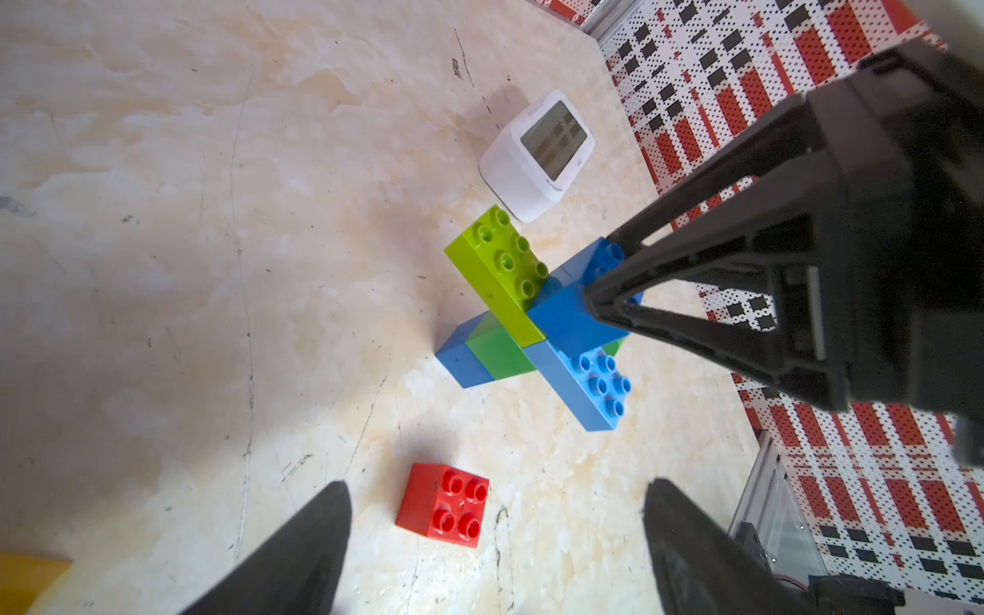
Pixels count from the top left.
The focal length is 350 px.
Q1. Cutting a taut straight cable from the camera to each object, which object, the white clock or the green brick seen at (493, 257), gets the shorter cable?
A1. The green brick

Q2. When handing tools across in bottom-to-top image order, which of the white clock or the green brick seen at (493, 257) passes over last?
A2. The white clock

